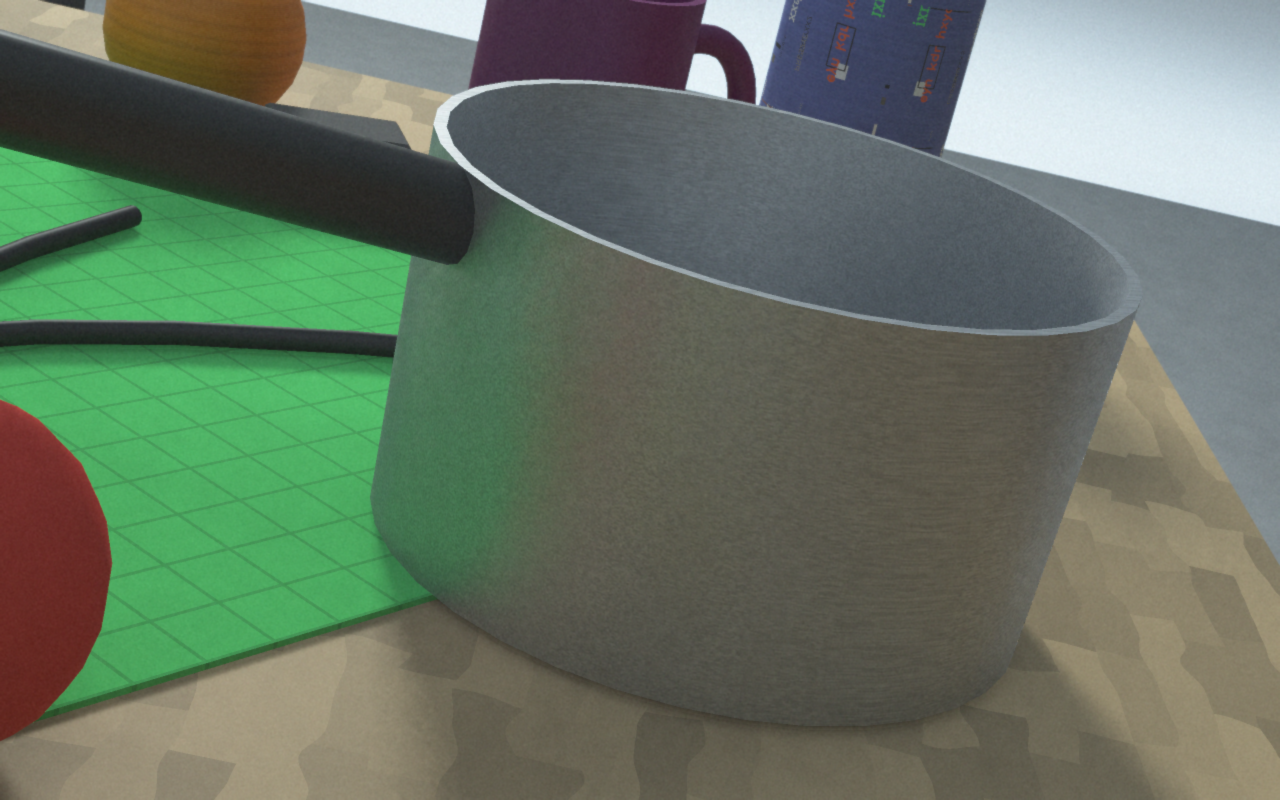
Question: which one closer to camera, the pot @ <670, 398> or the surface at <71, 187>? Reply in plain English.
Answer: It's the pot @ <670, 398>.

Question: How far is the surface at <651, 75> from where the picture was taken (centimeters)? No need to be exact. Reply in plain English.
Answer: Approximately 67 cm.

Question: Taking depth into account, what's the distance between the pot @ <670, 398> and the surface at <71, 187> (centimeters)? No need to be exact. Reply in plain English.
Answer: Roughly 32 cm.

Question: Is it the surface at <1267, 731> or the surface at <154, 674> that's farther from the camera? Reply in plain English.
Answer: the surface at <1267, 731>

